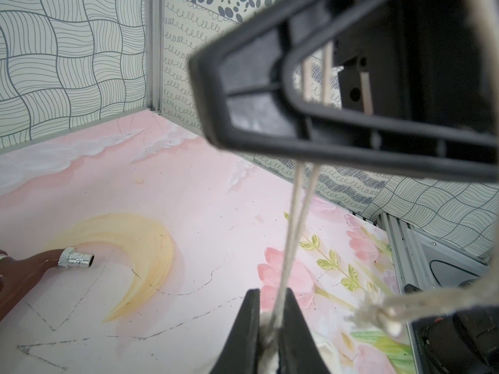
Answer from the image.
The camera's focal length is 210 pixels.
From the end effector fingertips to the brown tap it is 290 millimeters.
